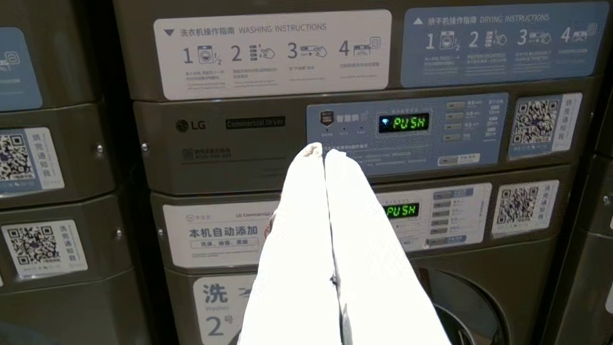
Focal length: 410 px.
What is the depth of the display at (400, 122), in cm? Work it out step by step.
Actual size ≈ 6.9 cm
Edge pixels: (378, 124), (429, 121)
Apparent size = √((429 - 378)² + (124 - 121)²) = 51 px
Distance from the camera = focal length · actual size / apparent size = 410 · 6.9 / 51 = 55.5 cm
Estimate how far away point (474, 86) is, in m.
0.537
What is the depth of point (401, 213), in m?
0.601
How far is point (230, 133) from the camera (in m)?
0.529
